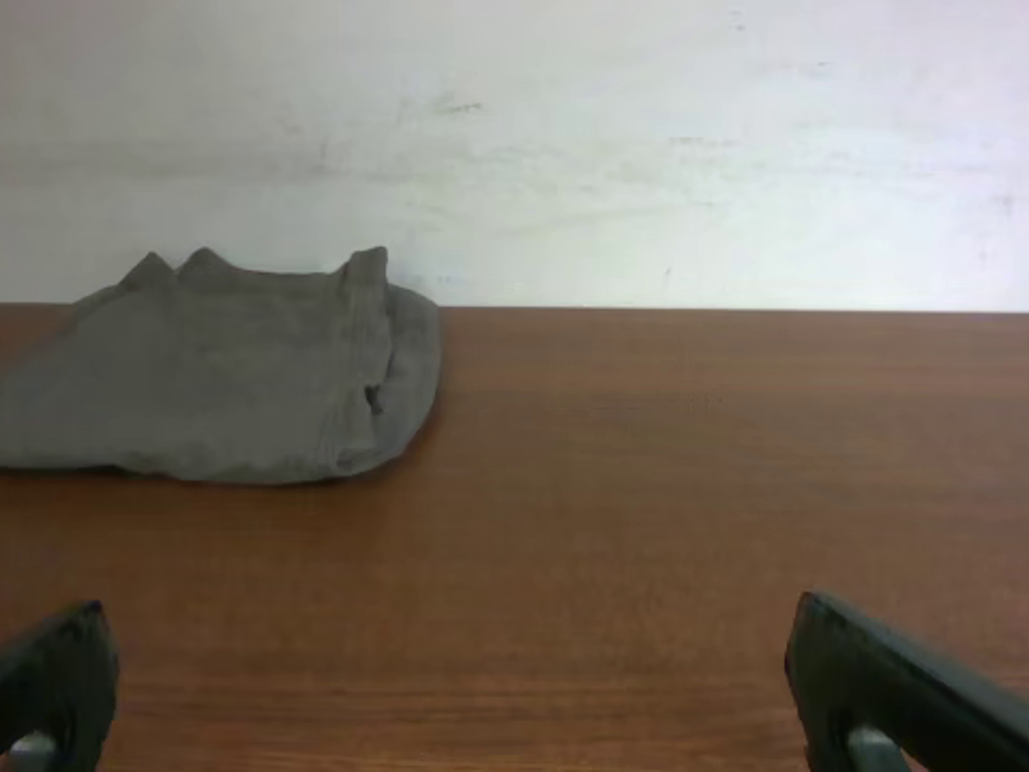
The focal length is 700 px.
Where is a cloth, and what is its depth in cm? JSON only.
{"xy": [224, 374], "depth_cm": 47.0}
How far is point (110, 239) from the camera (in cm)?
61.6
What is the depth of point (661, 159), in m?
0.56
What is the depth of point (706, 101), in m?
0.54
